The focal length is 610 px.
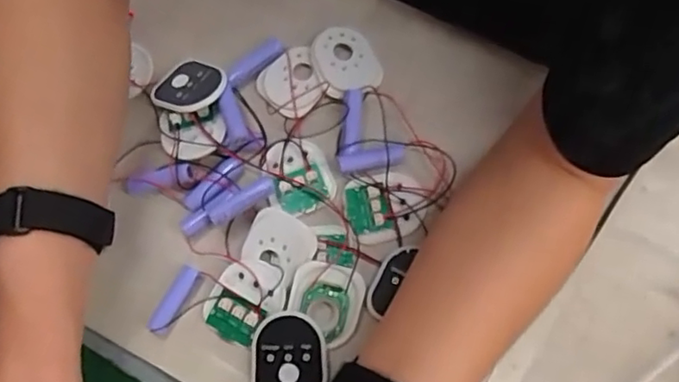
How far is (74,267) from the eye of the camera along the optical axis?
0.327 metres

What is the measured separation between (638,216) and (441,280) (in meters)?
0.182

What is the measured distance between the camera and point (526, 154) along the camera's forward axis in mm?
372

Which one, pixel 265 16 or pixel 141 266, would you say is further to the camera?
pixel 265 16

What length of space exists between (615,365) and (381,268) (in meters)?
0.169

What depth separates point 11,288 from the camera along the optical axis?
306 mm

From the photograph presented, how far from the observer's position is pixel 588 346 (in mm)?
417

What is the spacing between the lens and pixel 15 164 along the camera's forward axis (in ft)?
1.092

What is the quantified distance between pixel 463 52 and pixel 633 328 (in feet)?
0.771

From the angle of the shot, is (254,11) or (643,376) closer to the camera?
(643,376)

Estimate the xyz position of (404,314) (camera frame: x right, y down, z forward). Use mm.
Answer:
(37, 70, 346)

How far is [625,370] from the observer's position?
0.412 m

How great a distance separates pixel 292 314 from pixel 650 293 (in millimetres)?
248

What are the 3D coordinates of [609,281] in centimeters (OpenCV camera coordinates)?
(18.8, 6.3, 42.6)

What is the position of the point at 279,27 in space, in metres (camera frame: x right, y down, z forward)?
(-0.050, -0.136, 0.508)

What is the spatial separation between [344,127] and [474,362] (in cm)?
20.0

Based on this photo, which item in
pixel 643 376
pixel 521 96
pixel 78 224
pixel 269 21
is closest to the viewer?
pixel 78 224

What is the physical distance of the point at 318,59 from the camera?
1.524ft

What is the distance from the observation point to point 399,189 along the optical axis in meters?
0.444

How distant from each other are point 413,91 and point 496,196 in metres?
0.148

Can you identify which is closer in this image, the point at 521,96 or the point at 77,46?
the point at 77,46

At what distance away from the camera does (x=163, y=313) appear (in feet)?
1.363

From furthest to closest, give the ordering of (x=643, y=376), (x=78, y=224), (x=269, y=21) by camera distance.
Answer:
(x=269, y=21) → (x=643, y=376) → (x=78, y=224)
